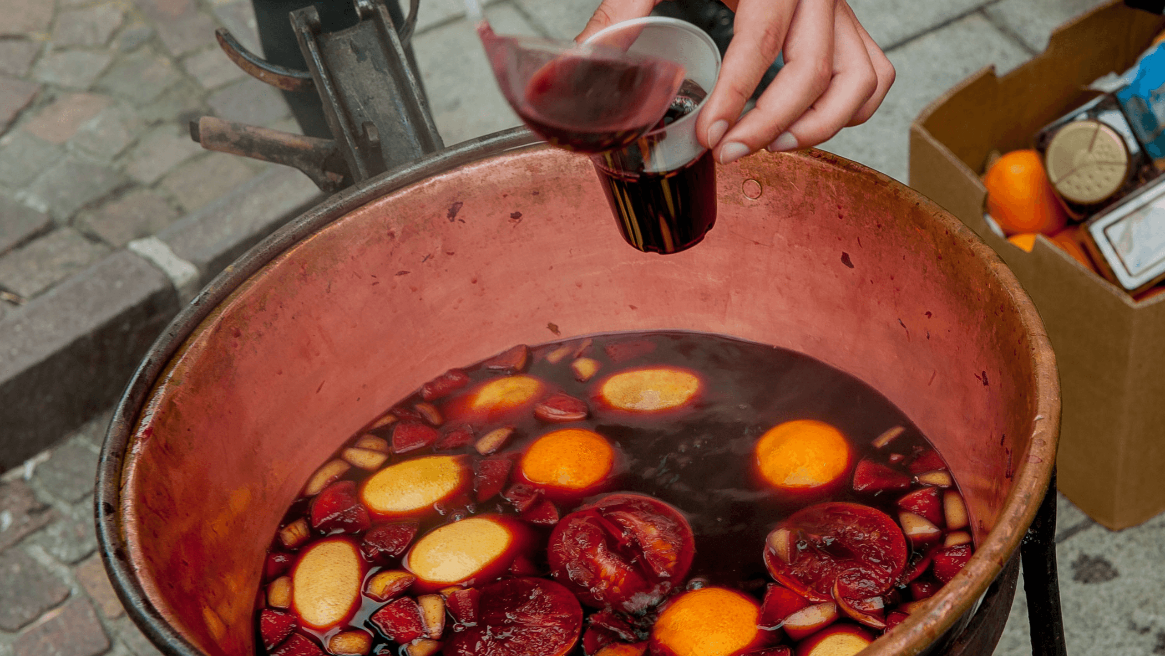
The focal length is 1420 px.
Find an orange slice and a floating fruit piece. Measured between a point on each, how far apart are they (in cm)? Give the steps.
Orange slice: at (569, 460), depth ≈ 80.7 cm
Floating fruit piece: at (622, 551), depth ≈ 75.3 cm
Difference across the image ≈ 5.2 cm
Depth difference = 80.7 − 75.3 = 5.4 cm
Straight-line distance = √(difference across the image² + depth difference²) = √(5.2² + 5.4²) = 7.5 cm
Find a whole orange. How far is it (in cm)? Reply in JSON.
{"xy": [1022, 195], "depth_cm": 113.2}
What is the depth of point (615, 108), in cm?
64.7
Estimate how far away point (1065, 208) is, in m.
1.130
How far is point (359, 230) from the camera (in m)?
0.824
